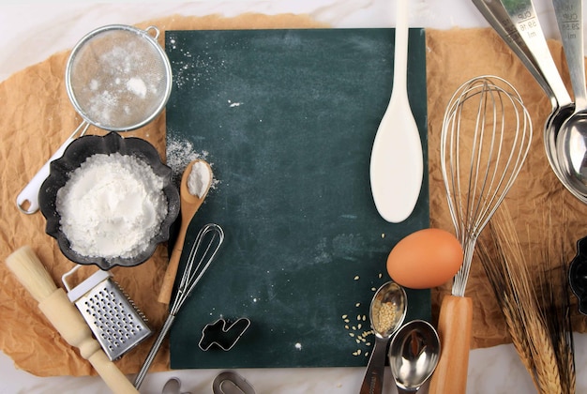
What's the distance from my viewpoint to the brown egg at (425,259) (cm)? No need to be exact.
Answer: about 58 cm
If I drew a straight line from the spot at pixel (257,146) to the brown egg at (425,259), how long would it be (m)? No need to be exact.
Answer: about 0.16 m
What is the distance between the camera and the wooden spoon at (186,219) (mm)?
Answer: about 610 mm
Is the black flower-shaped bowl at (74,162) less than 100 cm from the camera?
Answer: yes
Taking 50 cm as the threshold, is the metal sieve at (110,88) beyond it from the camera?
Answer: yes
